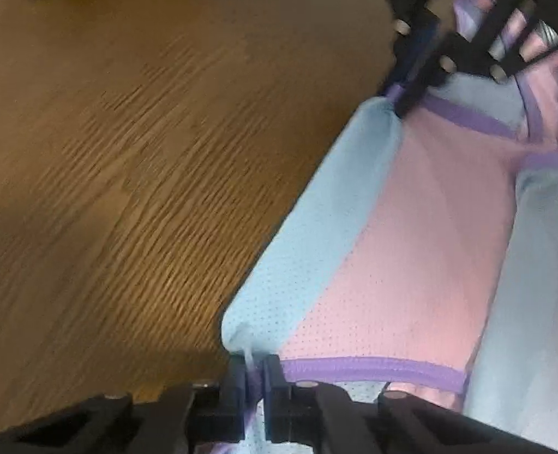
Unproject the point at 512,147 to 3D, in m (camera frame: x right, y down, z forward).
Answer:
(0.162, -0.058, 0.244)

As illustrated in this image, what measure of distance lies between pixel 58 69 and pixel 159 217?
13.6cm

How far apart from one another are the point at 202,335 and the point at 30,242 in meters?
0.10

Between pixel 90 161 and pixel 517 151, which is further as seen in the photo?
pixel 517 151

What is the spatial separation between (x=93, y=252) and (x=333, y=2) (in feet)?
0.82

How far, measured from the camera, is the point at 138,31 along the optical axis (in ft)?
0.80

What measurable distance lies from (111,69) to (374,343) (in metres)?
0.22

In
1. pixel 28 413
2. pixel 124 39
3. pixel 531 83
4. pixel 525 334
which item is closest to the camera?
pixel 28 413

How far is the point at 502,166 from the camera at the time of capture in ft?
0.77

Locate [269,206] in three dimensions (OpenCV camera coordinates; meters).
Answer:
(-0.005, -0.010, 0.206)

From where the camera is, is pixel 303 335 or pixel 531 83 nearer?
pixel 303 335

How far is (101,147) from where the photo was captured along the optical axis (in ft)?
0.68

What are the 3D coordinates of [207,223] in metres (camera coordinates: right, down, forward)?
(-0.035, -0.002, 0.199)

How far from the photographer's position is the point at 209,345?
0.581ft

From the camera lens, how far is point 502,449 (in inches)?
2.34

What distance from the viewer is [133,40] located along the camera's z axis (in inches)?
9.47

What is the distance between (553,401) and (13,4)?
0.49 meters

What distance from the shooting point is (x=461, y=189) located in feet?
0.73

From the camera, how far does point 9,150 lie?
0.658 feet

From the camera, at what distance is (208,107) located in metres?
0.23

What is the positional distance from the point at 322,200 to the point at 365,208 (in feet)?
0.08

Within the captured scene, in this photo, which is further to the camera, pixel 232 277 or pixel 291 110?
pixel 291 110

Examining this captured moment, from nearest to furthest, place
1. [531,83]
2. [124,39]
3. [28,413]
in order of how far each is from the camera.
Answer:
[28,413] < [124,39] < [531,83]
